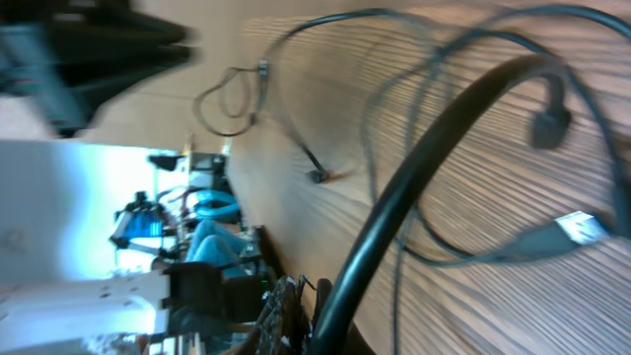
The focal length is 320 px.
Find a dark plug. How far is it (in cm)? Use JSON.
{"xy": [550, 124], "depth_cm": 16.0}
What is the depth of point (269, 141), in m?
0.56
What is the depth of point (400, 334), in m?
0.25
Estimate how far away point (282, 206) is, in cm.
49.8
